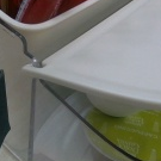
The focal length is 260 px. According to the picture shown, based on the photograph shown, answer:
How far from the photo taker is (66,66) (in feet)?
0.346

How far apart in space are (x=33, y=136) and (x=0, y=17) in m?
0.078

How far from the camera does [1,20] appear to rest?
10.3 centimetres

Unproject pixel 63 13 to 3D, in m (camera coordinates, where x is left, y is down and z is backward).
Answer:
(0.007, -0.030, -0.114)

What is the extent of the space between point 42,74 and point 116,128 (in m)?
0.054

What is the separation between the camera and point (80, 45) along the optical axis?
0.110m

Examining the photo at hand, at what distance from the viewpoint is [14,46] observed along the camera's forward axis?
0.109 meters

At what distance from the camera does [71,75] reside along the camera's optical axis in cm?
9.0

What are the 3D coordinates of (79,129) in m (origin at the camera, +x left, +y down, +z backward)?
(0.001, 0.029, -0.155)

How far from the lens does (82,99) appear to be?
14.8 cm

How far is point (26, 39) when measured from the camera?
10.4 centimetres

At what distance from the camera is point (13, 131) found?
0.565ft

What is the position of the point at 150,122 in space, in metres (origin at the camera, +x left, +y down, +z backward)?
(-0.038, 0.022, -0.142)

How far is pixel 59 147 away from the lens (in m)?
0.159
